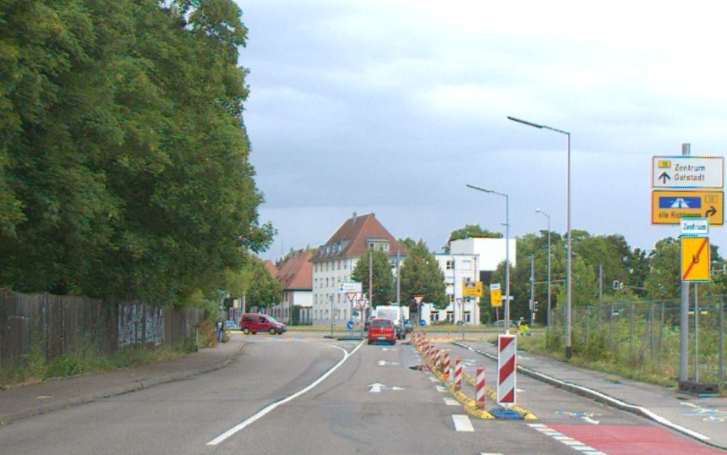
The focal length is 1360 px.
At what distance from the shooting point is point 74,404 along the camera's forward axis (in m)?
23.2

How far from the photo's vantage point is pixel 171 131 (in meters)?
37.4

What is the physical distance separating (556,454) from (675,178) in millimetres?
16043

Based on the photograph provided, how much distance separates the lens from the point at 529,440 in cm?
1695

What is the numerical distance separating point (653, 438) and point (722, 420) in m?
3.21

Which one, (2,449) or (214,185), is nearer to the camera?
(2,449)

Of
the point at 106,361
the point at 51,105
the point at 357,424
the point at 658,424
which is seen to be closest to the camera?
the point at 357,424

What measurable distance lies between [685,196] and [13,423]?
15900 mm

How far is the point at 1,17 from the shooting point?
61.5 ft

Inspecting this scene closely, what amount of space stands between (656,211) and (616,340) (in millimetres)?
12966

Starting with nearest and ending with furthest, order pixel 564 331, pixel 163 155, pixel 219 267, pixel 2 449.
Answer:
1. pixel 2 449
2. pixel 163 155
3. pixel 219 267
4. pixel 564 331

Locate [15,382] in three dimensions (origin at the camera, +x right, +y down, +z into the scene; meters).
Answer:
(-7.11, 3.02, 27.81)

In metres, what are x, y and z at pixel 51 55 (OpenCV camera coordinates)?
(-5.38, -2.83, 23.81)

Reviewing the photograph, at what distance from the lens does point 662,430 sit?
1909 centimetres

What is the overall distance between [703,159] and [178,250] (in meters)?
16.0

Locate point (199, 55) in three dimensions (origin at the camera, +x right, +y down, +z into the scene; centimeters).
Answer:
(-479, -478, 4022)

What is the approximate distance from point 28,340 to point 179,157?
750 cm

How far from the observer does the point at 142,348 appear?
139 feet

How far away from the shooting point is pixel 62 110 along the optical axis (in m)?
25.3

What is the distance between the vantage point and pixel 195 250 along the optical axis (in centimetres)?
4105

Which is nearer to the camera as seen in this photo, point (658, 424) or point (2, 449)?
point (2, 449)

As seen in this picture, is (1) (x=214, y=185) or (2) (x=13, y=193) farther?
(1) (x=214, y=185)

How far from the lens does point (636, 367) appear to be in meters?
36.8
